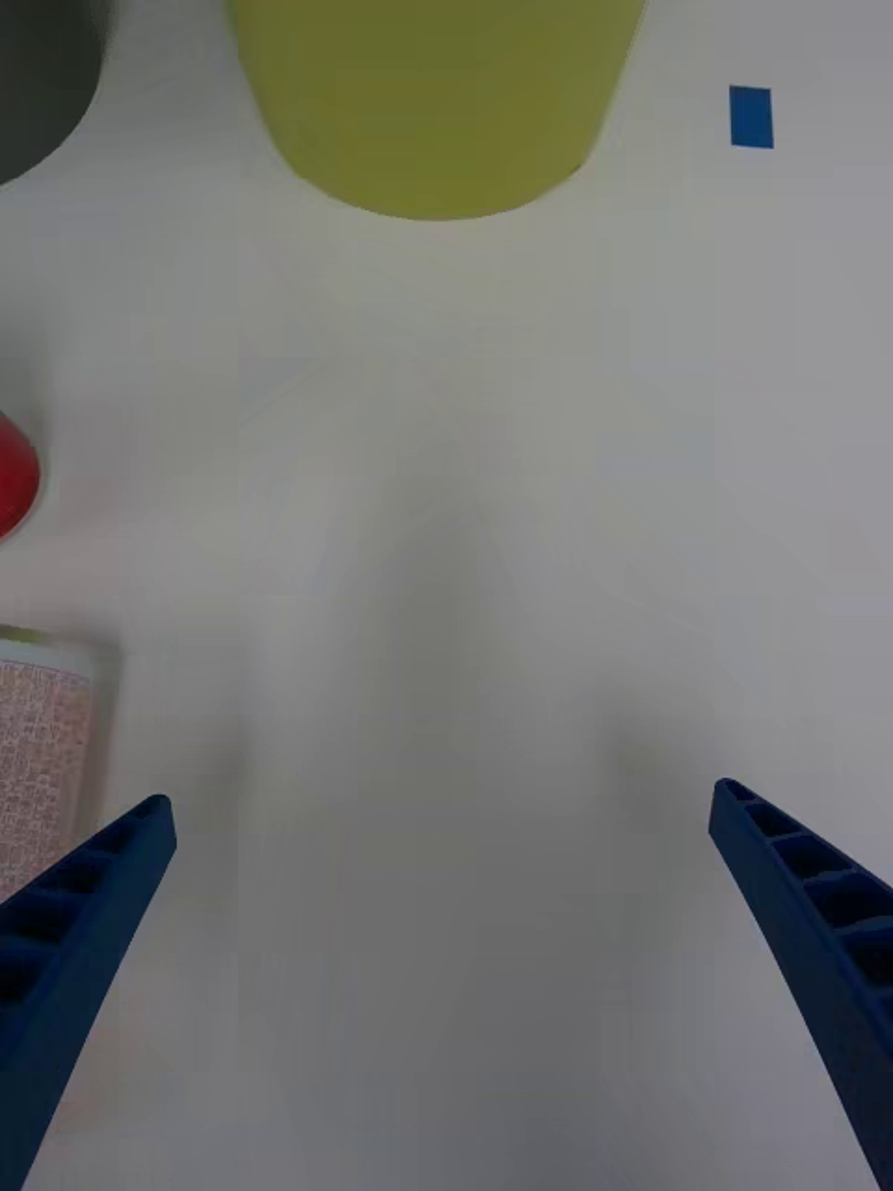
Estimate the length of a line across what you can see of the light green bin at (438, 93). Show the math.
True size ≈ 14.2 cm
Opposite edges: (259, 109), (607, 109)
Apparent size = 607 − 259 = 348 px
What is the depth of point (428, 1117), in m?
0.20
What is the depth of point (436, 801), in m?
0.23
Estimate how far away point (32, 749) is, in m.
0.19
